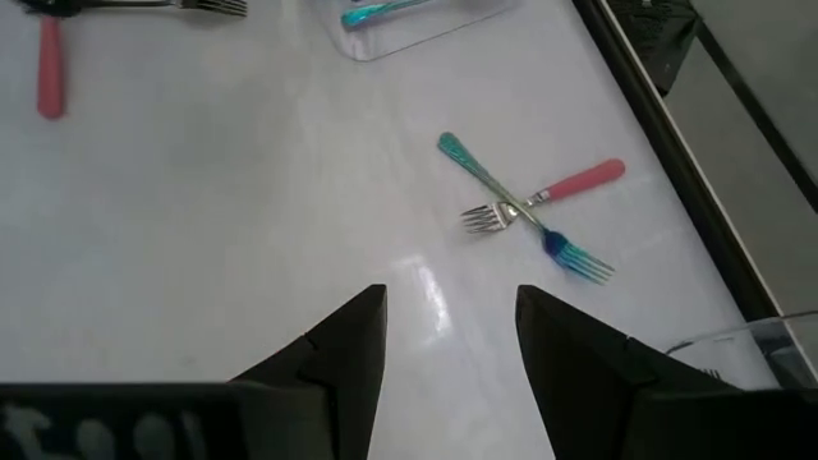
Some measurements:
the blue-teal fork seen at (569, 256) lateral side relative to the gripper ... Right
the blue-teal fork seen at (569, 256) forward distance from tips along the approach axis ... 27.2 centimeters
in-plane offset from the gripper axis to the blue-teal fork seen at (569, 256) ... 13.9 centimeters right / 10.7 centimeters down
